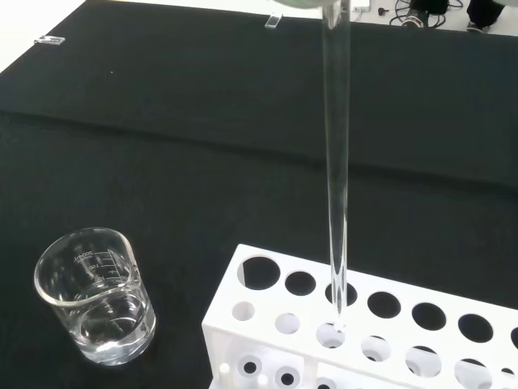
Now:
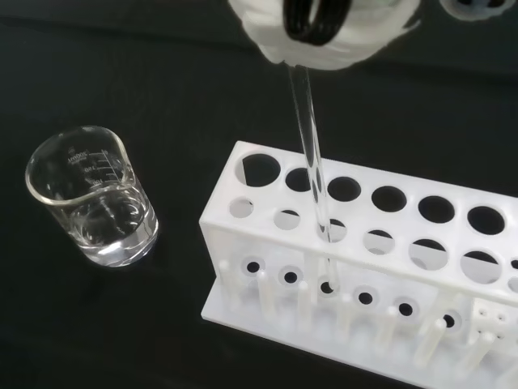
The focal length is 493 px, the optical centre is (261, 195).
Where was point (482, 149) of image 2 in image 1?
[467, 253]
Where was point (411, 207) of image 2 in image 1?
[405, 313]
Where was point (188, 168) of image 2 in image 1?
[187, 263]
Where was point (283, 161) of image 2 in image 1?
[283, 265]
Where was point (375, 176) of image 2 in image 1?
[371, 281]
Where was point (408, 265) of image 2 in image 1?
[405, 373]
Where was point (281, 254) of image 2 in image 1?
[277, 354]
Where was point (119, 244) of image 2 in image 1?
[117, 342]
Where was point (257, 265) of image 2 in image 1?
[254, 365]
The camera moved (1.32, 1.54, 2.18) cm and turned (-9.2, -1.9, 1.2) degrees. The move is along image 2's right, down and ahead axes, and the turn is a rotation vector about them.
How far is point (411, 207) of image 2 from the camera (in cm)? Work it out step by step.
Match in image 1: (405, 313)
Lens distortion: small
With the camera's turn undone = (405, 313) rotated by (9.2, 1.9, -1.2) degrees = (421, 229)
Disparity in y = 229 − 207 = 22 px
Pixels from centre = 229 − 195 = 34 px
Depth = (focal length × move down − pixels from centre × move ahead) ÷ disparity = (493 × 1.54 − 34 × 2.18) ÷ 22 = (759.22 − 74.12) ÷ 22 = 685.1 ÷ 22 = 31.1 cm
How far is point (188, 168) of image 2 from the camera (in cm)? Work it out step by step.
Match in image 1: (187, 263)
Lens distortion: small
With the camera's turn undone = (187, 263) rotated by (9.2, 1.9, -1.2) degrees = (205, 185)
Disparity in x = 205 − 188 = 17 px
Pixels from centre = 205 − 261 = -56 px
Depth = (focal length × move right − pixels from centre × move ahead) ÷ disparity = (493 × 1.32 − (-56) × 2.18) ÷ 17 = (650.76 − (-122.08)) ÷ 17 = 772.84 ÷ 17 = 45.5 cm
